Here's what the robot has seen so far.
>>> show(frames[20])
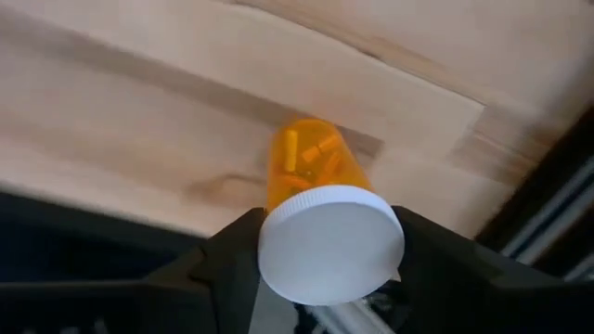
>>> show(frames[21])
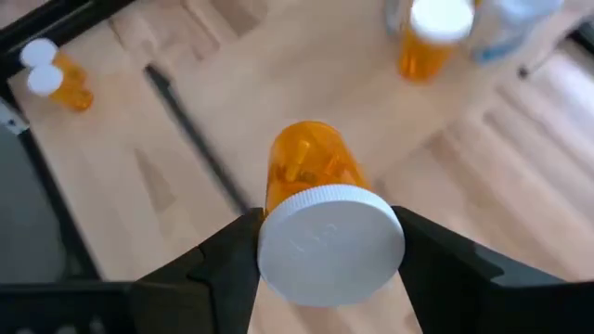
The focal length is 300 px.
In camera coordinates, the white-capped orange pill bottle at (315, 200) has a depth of 80 mm.
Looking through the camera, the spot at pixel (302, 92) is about 289 mm away.
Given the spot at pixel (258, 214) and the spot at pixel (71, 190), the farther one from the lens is the spot at pixel (71, 190).
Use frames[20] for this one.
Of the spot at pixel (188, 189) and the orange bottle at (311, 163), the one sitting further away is the spot at pixel (188, 189).
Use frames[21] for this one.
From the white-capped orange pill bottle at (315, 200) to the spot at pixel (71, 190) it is 495 mm.
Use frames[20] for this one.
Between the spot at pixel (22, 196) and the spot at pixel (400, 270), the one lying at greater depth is the spot at pixel (22, 196).
